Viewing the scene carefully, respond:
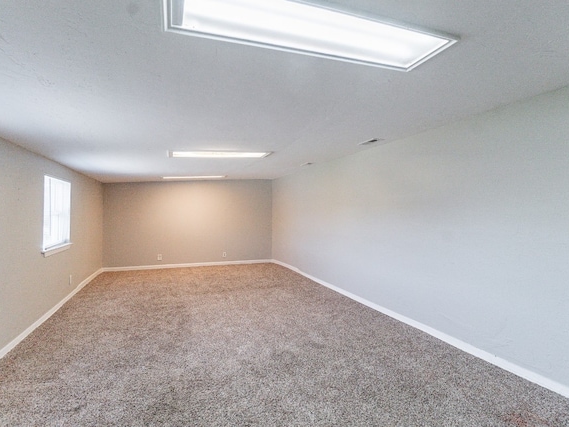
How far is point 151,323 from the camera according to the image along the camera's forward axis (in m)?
3.78

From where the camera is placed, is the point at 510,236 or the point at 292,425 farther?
the point at 510,236

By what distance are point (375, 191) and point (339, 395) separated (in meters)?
2.62

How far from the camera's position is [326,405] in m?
2.12

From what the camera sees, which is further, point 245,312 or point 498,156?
point 245,312

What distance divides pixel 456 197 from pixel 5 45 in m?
3.36

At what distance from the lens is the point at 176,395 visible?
89.7 inches

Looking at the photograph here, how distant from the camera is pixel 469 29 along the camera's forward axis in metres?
1.41

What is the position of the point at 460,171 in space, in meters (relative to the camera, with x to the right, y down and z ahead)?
(1.68, -0.40, 2.94)

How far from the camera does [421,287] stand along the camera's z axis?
134 inches

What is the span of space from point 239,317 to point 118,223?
4.63m

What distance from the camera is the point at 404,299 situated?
366 cm

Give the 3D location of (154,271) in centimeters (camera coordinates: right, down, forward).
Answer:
(-287, 128, 700)

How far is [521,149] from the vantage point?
2.43 metres

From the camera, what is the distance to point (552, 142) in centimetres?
224

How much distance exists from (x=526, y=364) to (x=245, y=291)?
3.77 m

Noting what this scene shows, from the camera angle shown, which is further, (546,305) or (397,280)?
(397,280)

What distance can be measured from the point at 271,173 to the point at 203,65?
16.1ft

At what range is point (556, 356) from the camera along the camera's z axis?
2.21 meters

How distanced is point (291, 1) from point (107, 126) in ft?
7.00

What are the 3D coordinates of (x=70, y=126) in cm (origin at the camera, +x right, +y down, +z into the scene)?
(-180, -73, 267)

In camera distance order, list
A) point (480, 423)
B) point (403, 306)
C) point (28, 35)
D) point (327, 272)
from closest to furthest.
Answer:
point (28, 35)
point (480, 423)
point (403, 306)
point (327, 272)

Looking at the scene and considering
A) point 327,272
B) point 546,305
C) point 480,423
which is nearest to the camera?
point 480,423
